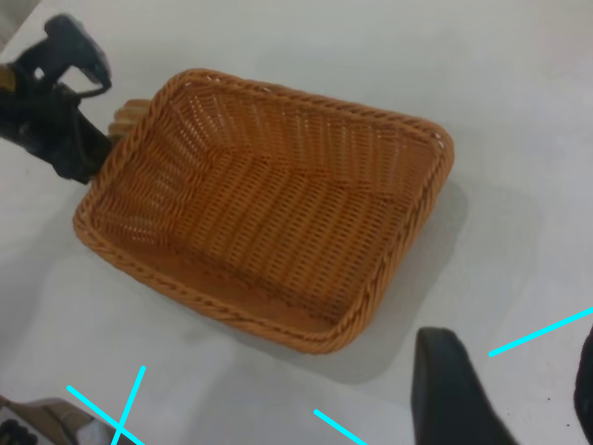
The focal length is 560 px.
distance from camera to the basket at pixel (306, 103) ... 495 mm
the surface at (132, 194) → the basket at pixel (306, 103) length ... 188 mm
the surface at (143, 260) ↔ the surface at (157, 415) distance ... 136 mm
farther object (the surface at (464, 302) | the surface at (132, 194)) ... The surface at (132, 194)
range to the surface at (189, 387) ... 492 mm
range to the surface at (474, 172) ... 498 mm
